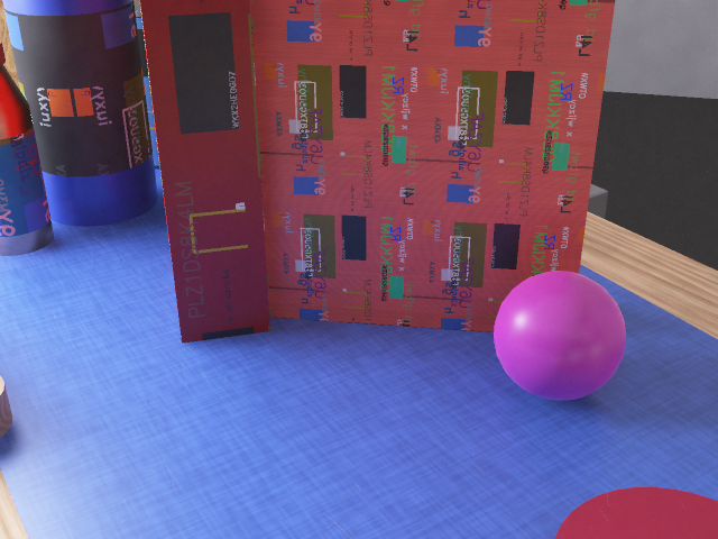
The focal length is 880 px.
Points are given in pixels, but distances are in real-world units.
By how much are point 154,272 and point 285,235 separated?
0.127 m

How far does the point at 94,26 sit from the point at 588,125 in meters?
0.340

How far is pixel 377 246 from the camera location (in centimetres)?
50.7

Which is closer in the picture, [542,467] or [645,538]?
[645,538]

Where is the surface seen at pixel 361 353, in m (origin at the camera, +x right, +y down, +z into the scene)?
(0.002, 0.048, 0.506)

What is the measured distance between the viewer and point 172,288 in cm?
57.4

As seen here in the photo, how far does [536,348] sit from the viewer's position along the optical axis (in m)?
0.431

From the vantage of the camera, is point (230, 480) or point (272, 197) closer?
point (230, 480)

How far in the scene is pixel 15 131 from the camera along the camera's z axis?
580 millimetres

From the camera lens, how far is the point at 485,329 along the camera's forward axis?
1.718 ft

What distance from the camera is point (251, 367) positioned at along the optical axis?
0.494 metres

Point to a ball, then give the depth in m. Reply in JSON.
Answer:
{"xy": [560, 335], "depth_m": 0.427}

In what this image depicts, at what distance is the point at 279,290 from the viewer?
1.739 ft

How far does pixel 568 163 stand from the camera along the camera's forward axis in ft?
1.534

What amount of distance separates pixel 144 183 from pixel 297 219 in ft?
0.689

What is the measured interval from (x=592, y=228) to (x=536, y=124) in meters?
0.213

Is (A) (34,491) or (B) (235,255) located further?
(B) (235,255)

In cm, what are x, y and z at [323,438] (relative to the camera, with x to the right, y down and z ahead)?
(-1.8, 8.5, 44.0)
